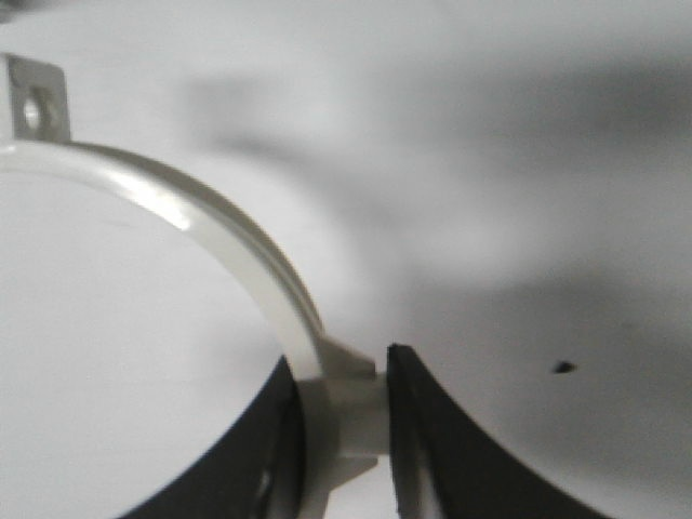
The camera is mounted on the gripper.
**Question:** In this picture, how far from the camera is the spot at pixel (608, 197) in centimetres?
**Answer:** It's 14.8 cm away.

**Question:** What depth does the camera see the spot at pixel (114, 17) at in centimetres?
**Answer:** Looks like 15.8 cm.

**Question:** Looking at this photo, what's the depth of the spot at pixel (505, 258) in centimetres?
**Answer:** It's about 15.5 cm away.

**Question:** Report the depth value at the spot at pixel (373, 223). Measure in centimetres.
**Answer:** 15.9 cm.

